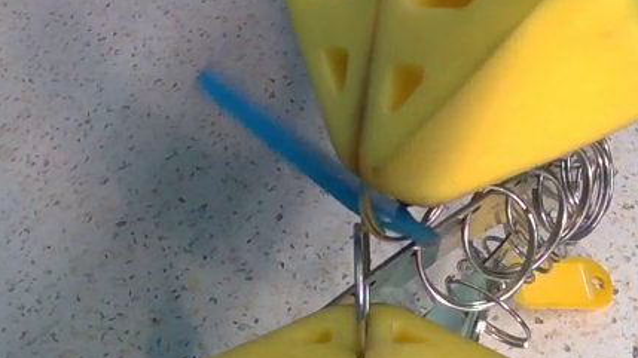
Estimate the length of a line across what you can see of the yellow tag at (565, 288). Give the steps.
Actual size: about 1.9 cm
Edge pixels: (565, 259), (565, 309)
Apparent size = 309 - 259 = 50 px
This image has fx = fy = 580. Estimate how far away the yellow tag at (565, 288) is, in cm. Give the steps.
Distance from the camera = focal length * actual size / apparent size = 580 * 1.9 / 50 = 22.0 cm
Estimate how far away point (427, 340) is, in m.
0.078
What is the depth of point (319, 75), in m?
0.078
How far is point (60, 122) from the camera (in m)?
0.304
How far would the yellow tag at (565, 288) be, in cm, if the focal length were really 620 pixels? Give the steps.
Distance from the camera = focal length * actual size / apparent size = 620 * 1.9 / 50 = 23.6 cm
